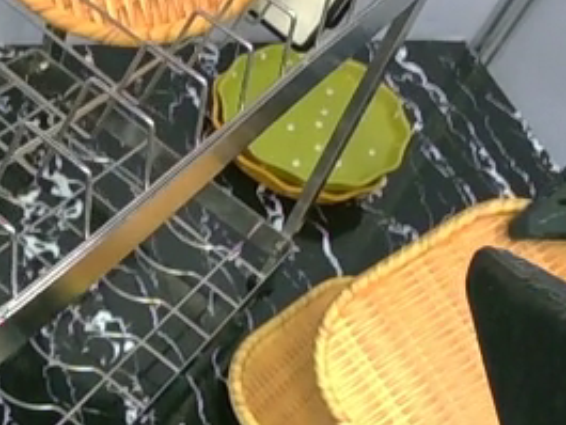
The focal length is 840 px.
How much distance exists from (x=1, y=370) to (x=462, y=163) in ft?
1.781

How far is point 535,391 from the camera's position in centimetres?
12.2

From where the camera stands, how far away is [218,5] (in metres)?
0.355

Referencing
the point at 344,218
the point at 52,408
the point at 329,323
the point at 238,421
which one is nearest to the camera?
the point at 329,323

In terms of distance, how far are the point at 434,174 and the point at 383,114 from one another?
9.0 cm

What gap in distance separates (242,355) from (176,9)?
13.47 inches

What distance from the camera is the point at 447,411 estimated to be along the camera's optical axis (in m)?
0.550

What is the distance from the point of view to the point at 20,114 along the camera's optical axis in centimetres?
73.7

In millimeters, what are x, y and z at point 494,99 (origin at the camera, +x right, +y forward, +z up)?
(257, 1022, 139)

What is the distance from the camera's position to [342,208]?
81.7 centimetres

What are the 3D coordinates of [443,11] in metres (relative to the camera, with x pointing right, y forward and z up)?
(0.197, 1.024, 0.248)

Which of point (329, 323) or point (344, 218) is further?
point (344, 218)

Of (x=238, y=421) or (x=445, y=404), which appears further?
(x=238, y=421)

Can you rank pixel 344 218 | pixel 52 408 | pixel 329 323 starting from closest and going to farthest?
pixel 329 323, pixel 52 408, pixel 344 218

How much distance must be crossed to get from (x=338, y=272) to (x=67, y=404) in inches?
10.88

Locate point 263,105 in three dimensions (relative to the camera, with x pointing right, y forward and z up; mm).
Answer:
(-7, 311, 40)

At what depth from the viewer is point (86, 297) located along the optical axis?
2.148ft

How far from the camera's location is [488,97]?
1.019 m

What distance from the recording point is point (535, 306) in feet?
0.399

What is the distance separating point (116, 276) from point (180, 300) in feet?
0.183

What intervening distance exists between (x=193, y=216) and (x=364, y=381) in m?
0.264

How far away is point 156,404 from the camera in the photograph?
2.039ft
